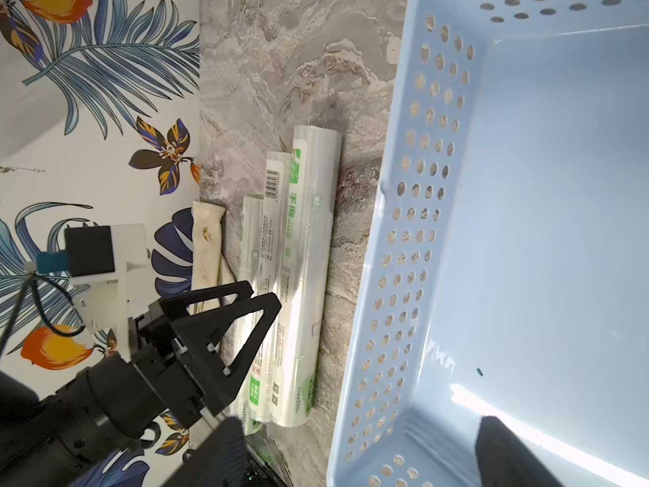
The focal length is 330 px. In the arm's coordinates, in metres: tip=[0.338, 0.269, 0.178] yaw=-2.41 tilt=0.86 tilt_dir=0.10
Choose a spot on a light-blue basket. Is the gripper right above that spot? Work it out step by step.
Light-blue basket: at (606, 274)
Going straight down, the gripper lands at: (541, 333)
Gap right in the image ≈ 0.035 m
Gap up in the image ≈ 0.039 m
Image right, in the arm's axes = (cos(yaw), sin(yaw)) = (cos(-2.41), sin(-2.41)) = (-0.744, -0.668)
Image up, in the arm's axes = (-sin(yaw), cos(yaw)) = (0.668, -0.744)
Move = gap right * image right + gap up * image up = 0.035 * (-0.744, -0.668) + 0.039 * (0.668, -0.744) = (0.000, -0.052) m
Goal = tip + move = (0.338, 0.269) + (0.000, -0.052) = (0.338, 0.217) m
Length of the move = sqrt(0.000^2 + (-0.052)^2) = 0.052 m
Lined up (within 0.02 m)? 0.052 >= 0.02, so no
